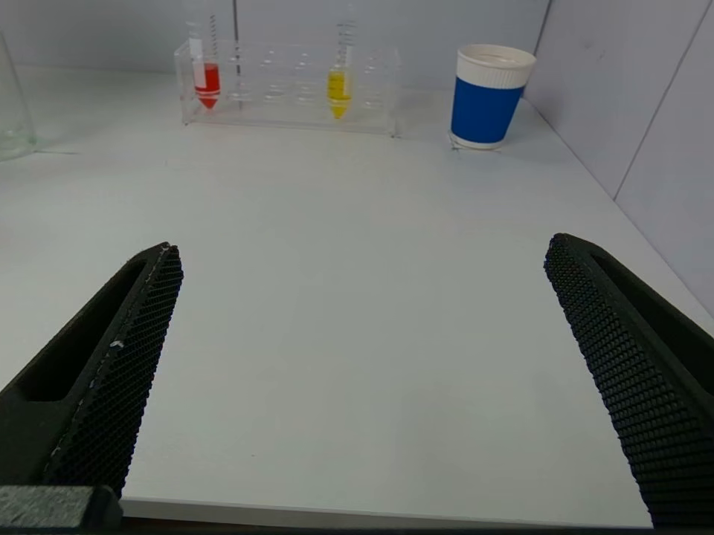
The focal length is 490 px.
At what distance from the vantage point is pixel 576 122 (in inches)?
21.14

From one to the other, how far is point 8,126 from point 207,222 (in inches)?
8.84

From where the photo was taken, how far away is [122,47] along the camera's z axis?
0.639 meters

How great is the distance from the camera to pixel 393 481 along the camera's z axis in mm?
219

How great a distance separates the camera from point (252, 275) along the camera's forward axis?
0.327 metres

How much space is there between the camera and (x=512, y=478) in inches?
8.91

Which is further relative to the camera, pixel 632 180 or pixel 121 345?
pixel 632 180

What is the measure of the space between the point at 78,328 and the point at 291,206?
1.061ft

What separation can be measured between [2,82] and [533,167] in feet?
1.628

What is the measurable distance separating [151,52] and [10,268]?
449mm

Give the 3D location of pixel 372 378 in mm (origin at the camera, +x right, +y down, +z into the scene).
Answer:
(8, 61, 266)

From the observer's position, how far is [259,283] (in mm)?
320

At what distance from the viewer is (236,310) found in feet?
0.976

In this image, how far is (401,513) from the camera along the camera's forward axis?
0.208 metres

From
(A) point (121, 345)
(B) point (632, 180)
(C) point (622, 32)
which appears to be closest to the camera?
(A) point (121, 345)

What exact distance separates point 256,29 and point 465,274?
0.477 meters

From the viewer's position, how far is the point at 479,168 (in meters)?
0.489

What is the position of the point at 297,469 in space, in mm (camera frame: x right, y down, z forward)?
(-27, 93, 219)

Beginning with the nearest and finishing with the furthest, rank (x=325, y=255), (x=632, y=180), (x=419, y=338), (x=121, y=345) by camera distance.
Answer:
(x=121, y=345)
(x=419, y=338)
(x=325, y=255)
(x=632, y=180)

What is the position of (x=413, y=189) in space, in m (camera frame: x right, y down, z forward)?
(0.049, -0.070, 0.441)

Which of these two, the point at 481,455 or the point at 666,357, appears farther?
the point at 481,455

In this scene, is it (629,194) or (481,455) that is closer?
(481,455)

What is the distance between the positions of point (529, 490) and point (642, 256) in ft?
0.800
